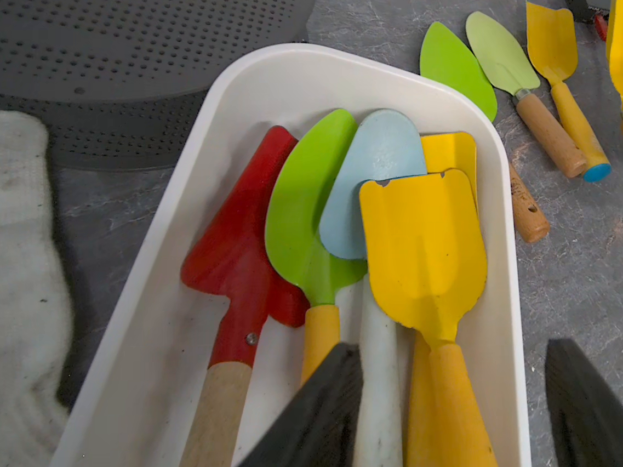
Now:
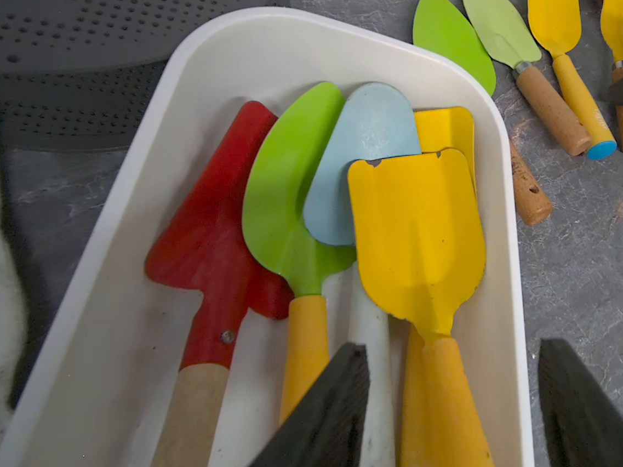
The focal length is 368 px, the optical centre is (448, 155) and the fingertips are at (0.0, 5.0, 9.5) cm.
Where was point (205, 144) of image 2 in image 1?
[233, 164]
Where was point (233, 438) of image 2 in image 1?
[253, 435]
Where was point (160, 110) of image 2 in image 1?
[201, 135]
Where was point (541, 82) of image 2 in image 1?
[539, 108]
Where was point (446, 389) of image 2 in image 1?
[451, 391]
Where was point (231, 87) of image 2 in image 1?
[258, 113]
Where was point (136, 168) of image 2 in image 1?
[180, 186]
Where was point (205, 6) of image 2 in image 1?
[238, 43]
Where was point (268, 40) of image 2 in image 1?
[291, 72]
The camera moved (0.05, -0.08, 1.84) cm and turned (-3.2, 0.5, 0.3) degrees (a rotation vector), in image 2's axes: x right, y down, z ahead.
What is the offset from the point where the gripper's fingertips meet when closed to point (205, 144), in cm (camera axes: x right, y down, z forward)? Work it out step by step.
In image 1: (233, 164)
Lens distortion: small
Without the rotation = (233, 164) rotated by (3.2, -0.5, -0.3) degrees = (229, 145)
Shift in x = 229 - 205 = 24 px
Pixels from centre = 229 - 448 = -219 px
Depth = (focal length * move right - pixels from centre * move ahead) / shift = (368 * 0.05 - (-219) * 1.84) / 24 = (18.4 - (-402.96)) / 24 = 421.36 / 24 = 17.6 cm
Right of the camera = (x - centre x) * depth / focal length = (205 - 448) * 17.6 / 368 = -11.6 cm
Down from the camera = (y - centre y) * depth / focal length = (144 - 155) * 17.6 / 368 = -0.5 cm
Offset = (right, down, depth) - fingertips = (-11.6, -0.5, 17.6) - (0.0, 5.0, 9.5) = (-11.6, -5.5, 8.1) cm
Between the fingers? no
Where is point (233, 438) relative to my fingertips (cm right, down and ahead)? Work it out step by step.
In image 1: (253, 435)
Lens distortion: small
Without the rotation = (253, 435) rotated by (3.2, -0.5, -0.3) degrees = (258, 406)
Shift in y = 406 - 438 = -32 px
Pixels from centre = 406 - 155 = 251 px
Depth = (focal length * move down - pixels from centre * move ahead) / shift = (368 * (-0.08) - 251 * 1.84) / (-32) = (-29.44 - 461.84) / (-32) = -491.28 / (-32) = 15.4 cm
Right of the camera ~ -9.1 cm
Down from the camera ~ 11.2 cm
Offset = (right, down, depth) - fingertips = (-9.1, 11.2, 15.4) - (0.0, 5.0, 9.5) = (-9.1, 6.2, 5.9) cm
Between the fingers? no
